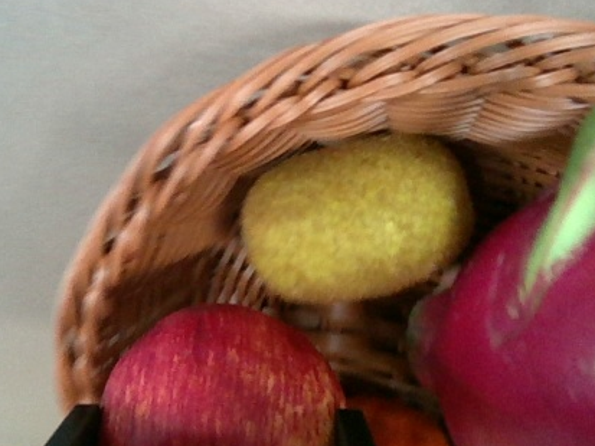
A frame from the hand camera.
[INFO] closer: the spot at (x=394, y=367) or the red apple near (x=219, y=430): red apple near (x=219, y=430)
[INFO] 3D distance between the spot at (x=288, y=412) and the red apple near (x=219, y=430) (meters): 0.018
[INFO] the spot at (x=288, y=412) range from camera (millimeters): 137
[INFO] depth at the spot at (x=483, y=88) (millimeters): 142
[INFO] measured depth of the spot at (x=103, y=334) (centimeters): 17.5
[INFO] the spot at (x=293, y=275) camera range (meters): 0.155
